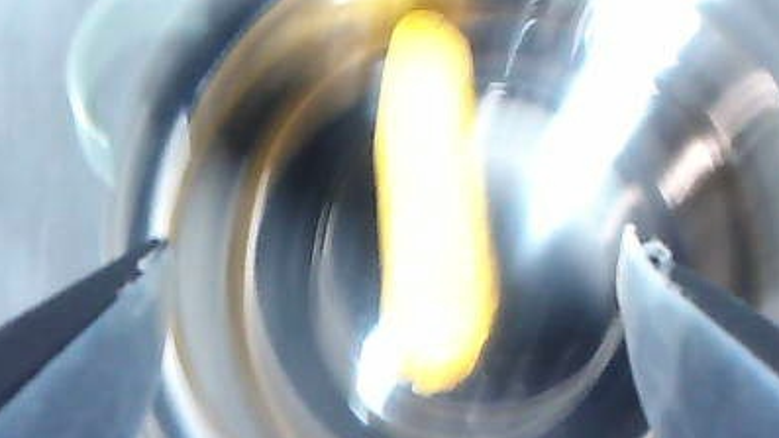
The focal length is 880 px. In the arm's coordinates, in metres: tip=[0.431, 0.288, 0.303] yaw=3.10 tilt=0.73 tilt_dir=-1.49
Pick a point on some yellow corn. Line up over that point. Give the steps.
Yellow corn: at (432, 203)
Where the gripper would land: (463, 354)
Gap right in the image ≈ -0.011 m
Gap up in the image ≈ 0.053 m
Image right, in the arm's axes = (cos(yaw), sin(yaw)) = (cos(3.10), sin(3.10)) = (-0.999, 0.042)
Image up, in the arm's axes = (-sin(yaw), cos(yaw)) = (-0.042, -0.999)
Move = gap right × image right + gap up × image up = -0.011 × (-0.999, 0.042) + 0.053 × (-0.042, -0.999) = (0.009, -0.053) m
Goal = tip + move = (0.431, 0.288) + (0.009, -0.053) = (0.440, 0.235) m
Distance to move = √(0.009² + (-0.053)²) = 0.054 m
Already lined up (within 0.02 m)? 0.054 ≥ 0.02, so no
